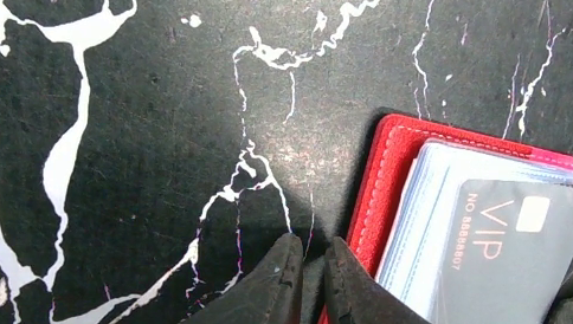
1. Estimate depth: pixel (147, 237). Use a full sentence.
The depth of pixel (147, 237) is 13.6 centimetres.
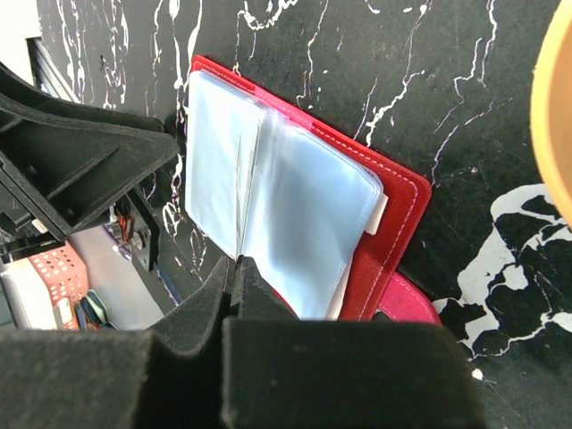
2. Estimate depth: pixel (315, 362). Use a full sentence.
The depth of pixel (315, 362) is 3.1 centimetres.
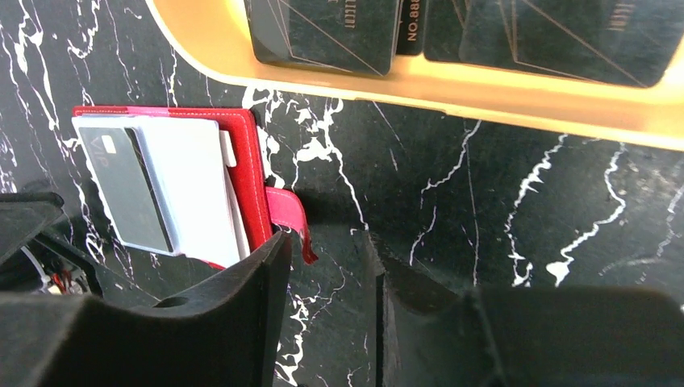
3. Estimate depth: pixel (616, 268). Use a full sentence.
The depth of pixel (616, 268) is 12.3 centimetres.
